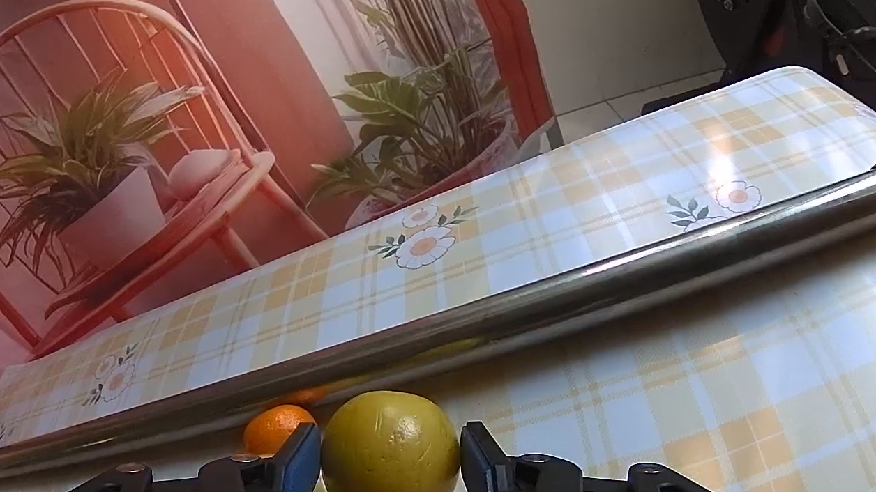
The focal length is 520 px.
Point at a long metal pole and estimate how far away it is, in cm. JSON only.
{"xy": [586, 296], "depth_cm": 20.5}
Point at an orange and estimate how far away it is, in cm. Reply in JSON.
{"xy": [268, 428], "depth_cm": 22.6}
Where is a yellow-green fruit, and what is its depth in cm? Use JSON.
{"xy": [388, 447], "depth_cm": 12.4}
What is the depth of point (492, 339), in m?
0.220
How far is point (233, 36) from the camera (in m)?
0.561
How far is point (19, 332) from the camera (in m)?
0.572
